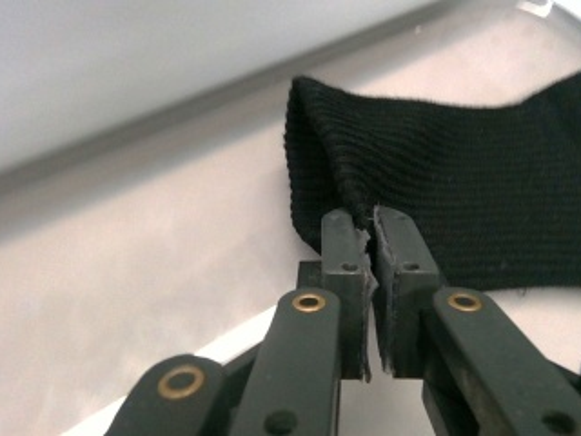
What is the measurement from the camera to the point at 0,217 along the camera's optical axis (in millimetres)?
140

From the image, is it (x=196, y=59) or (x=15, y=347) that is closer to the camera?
(x=15, y=347)

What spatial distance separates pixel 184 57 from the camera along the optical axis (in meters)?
0.138

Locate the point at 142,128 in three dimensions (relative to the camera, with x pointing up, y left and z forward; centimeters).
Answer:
(3.4, 5.5, 15.3)

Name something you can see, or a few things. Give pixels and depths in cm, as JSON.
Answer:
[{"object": "cuff", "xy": [527, 198], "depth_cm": 12.6}]

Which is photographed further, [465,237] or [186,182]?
[186,182]

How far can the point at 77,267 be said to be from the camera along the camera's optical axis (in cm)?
13.0

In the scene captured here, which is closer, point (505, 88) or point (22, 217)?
point (22, 217)

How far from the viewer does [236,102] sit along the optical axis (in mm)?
162

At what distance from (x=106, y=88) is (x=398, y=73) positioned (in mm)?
115

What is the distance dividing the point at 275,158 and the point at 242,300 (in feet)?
0.179

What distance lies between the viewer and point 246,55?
151 millimetres

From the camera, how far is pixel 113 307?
0.404ft

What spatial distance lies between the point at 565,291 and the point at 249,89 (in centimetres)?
13.4

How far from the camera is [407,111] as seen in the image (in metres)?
0.133

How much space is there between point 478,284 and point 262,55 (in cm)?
11.5

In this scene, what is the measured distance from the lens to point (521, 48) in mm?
176

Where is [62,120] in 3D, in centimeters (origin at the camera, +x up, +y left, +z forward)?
(3.2, 7.4, 13.5)
